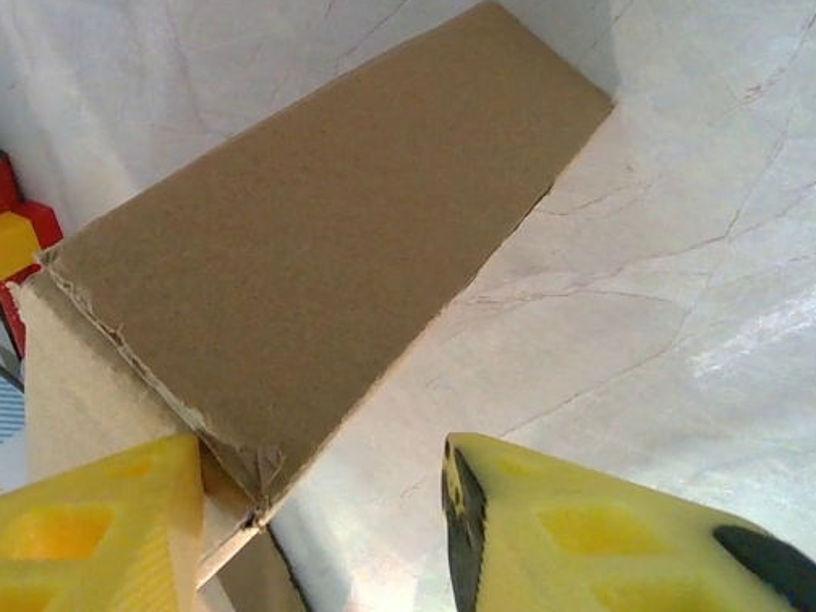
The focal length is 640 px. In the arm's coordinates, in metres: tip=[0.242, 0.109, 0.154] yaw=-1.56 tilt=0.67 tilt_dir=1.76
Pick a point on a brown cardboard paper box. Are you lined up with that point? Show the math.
Brown cardboard paper box: at (242, 303)
Spot straight below the gripper: (324, 465)
Gap right in the image ~ -0.022 m
Gap up in the image ~ 0.013 m
Image right, in the arm's axes = (cos(yaw), sin(yaw)) = (cos(-1.56), sin(-1.56)) = (0.011, -1.000)
Image up, in the arm's axes = (-sin(yaw), cos(yaw)) = (1.000, 0.011)
Move = gap right * image right + gap up * image up = -0.022 * (0.011, -1.000) + 0.013 * (1.000, 0.011) = (0.013, 0.022) m
New position = tip + move = (0.242, 0.109) + (0.013, 0.022) = (0.255, 0.131) m
Distance to move = sqrt(0.013**2 + 0.022**2) = 0.026 m
Lined up (within 0.02 m)? 0.026 >= 0.02, so no
